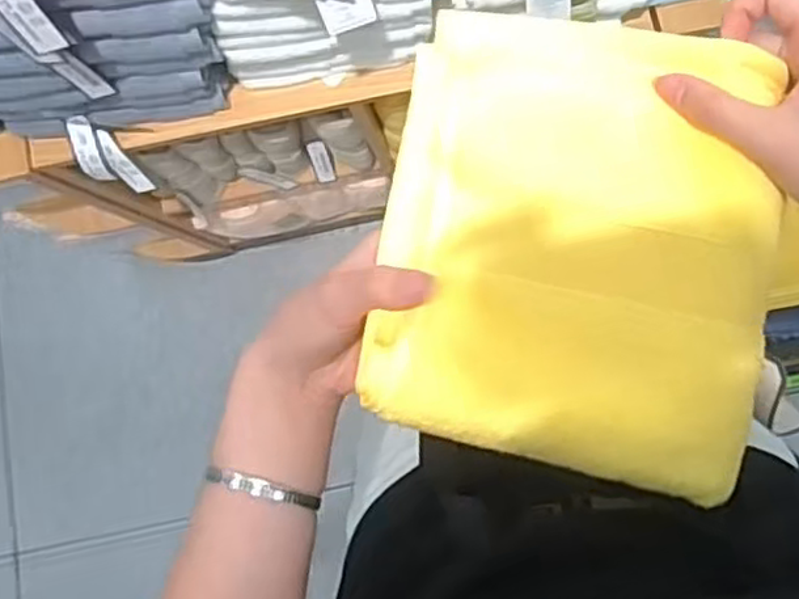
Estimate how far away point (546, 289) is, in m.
0.340
